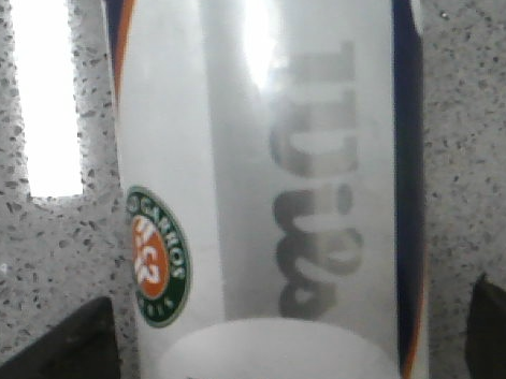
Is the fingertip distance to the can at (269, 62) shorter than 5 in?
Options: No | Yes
Yes
